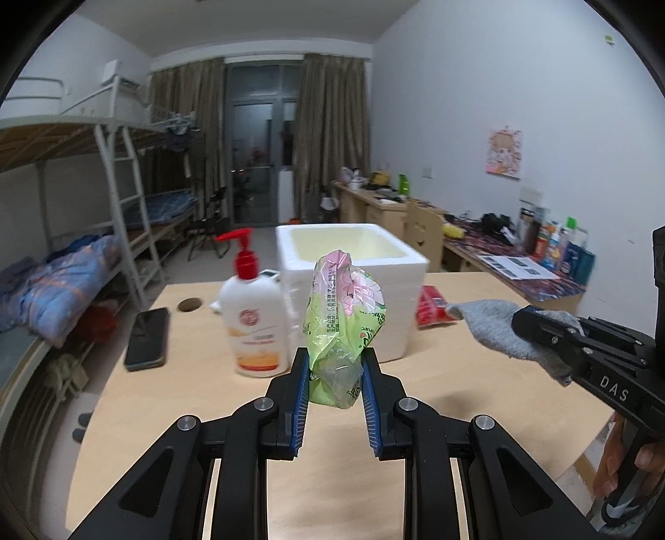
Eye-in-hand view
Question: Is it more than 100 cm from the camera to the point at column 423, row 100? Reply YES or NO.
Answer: YES.

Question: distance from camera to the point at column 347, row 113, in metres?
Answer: 3.049 m, roughly.

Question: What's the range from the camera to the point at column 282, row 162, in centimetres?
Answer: It's roughly 339.4 cm from the lens.

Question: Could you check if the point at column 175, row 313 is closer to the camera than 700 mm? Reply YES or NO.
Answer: YES.

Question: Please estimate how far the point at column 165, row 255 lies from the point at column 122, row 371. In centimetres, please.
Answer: Best guess: 265.2 cm.

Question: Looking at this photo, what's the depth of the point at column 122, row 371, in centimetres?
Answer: 28.8 cm from the camera.

